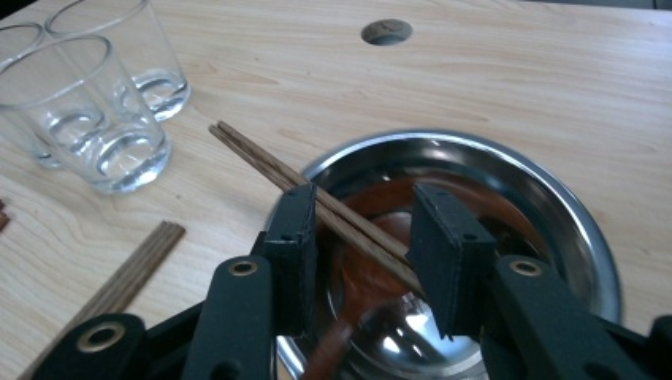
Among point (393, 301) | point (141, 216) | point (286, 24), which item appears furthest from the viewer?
point (286, 24)

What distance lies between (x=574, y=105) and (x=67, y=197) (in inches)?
14.73

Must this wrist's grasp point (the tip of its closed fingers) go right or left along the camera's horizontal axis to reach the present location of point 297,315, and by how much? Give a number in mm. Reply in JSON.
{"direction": "left", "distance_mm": 17}

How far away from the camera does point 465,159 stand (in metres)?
0.171

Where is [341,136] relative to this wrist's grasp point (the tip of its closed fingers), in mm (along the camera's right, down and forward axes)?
(-4, -45, 141)

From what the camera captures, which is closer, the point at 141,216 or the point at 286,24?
the point at 141,216

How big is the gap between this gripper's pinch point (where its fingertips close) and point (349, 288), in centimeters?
4.3

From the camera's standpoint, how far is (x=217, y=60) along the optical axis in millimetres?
343

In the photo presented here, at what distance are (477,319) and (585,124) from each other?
22.0 centimetres

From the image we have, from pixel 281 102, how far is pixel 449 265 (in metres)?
0.242

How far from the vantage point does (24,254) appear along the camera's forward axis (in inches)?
8.91

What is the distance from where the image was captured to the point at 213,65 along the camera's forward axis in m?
0.339

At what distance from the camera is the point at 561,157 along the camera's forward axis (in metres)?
0.217

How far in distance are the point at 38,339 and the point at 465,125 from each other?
11.47 inches

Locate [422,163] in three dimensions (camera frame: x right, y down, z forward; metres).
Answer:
(0.046, -0.014, 0.180)

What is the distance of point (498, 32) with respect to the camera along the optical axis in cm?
30.9

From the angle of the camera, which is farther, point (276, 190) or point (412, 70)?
point (412, 70)

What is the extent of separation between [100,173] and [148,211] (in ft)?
0.135

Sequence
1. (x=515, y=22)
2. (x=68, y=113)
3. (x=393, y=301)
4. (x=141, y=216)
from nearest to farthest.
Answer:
1. (x=393, y=301)
2. (x=68, y=113)
3. (x=141, y=216)
4. (x=515, y=22)

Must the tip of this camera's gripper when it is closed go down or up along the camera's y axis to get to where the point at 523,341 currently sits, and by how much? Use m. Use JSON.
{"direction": "down", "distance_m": 0.018}

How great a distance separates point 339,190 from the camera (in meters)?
0.180

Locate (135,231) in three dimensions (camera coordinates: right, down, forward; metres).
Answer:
(-0.131, 0.028, 0.225)

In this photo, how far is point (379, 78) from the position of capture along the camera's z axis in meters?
0.290

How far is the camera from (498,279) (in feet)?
0.219

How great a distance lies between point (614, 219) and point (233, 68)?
31.7cm

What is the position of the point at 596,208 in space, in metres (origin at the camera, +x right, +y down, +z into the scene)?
(0.147, 0.010, 0.192)
